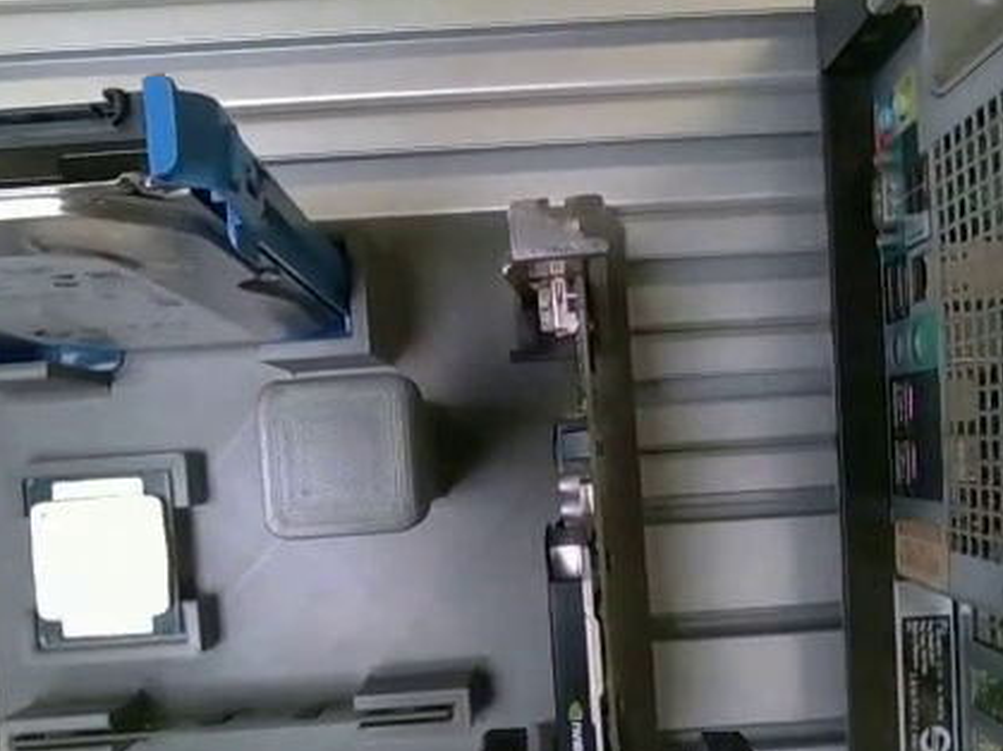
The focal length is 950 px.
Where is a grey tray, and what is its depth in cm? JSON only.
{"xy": [441, 579], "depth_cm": 30.9}
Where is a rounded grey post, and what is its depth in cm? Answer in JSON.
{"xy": [338, 458], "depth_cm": 17.1}
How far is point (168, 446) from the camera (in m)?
0.306
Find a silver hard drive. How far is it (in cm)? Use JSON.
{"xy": [49, 271], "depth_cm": 19.5}
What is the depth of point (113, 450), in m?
0.306
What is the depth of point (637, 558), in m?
0.307
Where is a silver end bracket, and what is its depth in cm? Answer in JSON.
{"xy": [554, 230], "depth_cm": 18.9}
